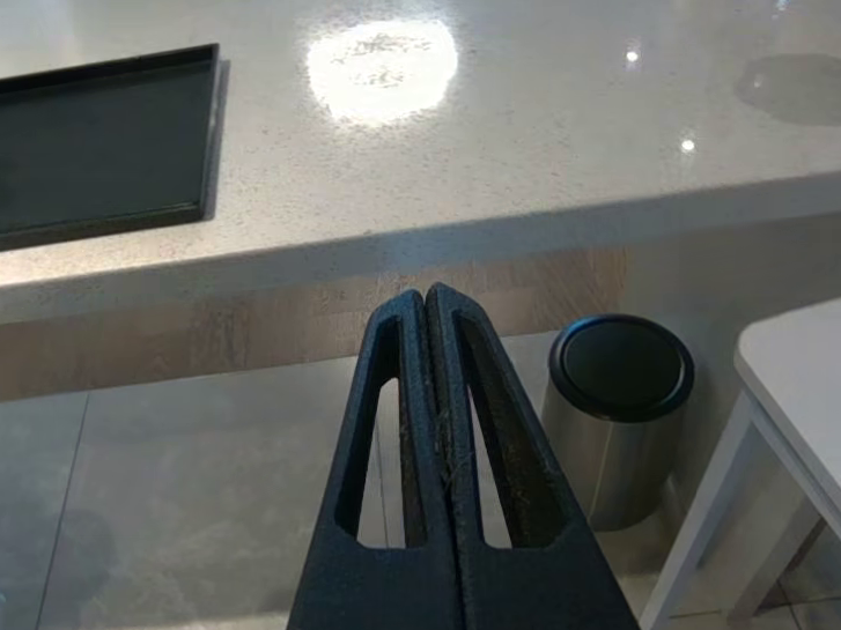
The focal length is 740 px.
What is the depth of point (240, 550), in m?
1.271
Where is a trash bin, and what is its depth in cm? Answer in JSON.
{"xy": [618, 358], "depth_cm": 107.2}
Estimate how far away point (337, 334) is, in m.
1.563
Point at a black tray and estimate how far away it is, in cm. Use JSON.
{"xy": [36, 158], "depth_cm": 62.3}
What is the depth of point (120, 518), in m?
1.341
